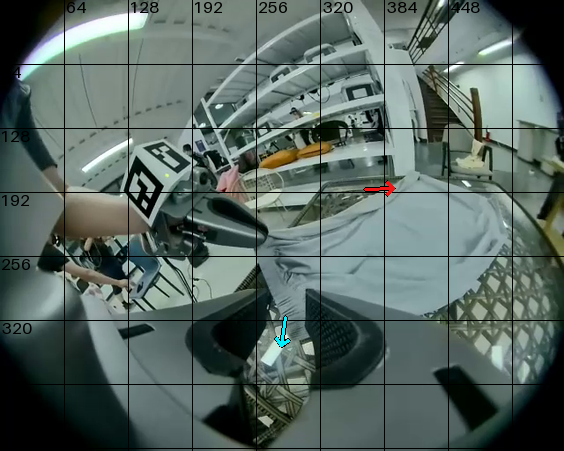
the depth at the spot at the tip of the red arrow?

285 millimeters.

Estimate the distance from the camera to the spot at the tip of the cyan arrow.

133 millimeters.

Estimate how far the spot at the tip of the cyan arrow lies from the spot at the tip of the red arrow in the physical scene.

411 millimeters.

